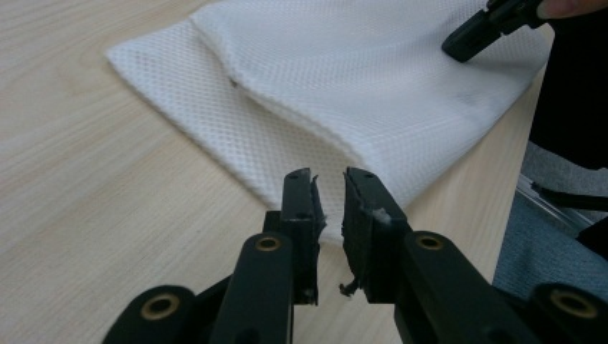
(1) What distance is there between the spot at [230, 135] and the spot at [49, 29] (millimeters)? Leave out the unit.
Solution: 126
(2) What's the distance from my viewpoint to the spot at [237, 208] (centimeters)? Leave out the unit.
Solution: 15.9
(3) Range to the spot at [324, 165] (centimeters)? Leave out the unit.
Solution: 17.9
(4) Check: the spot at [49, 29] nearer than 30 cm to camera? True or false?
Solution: True.
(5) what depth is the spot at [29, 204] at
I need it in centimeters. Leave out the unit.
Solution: 13.4
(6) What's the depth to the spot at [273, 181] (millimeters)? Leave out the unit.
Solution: 168
